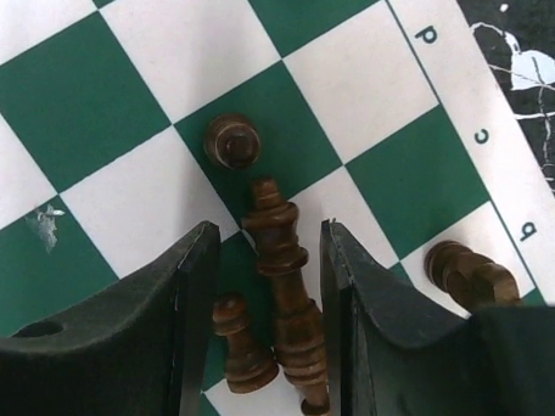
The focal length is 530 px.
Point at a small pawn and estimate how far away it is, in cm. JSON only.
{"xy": [245, 348], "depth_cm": 15.3}
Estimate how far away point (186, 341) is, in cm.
10.6
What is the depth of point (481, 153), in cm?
17.2
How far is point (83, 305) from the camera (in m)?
0.08
